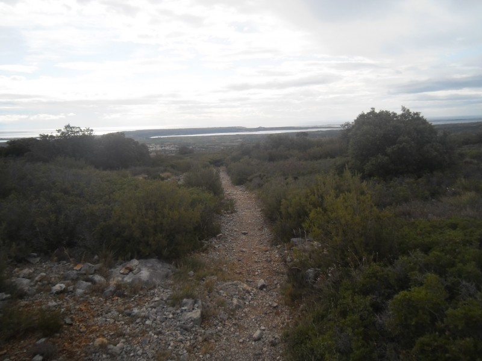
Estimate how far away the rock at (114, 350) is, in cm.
362.1
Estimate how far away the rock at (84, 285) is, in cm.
481.2
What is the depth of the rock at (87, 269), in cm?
526.6
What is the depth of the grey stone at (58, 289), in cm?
462.5
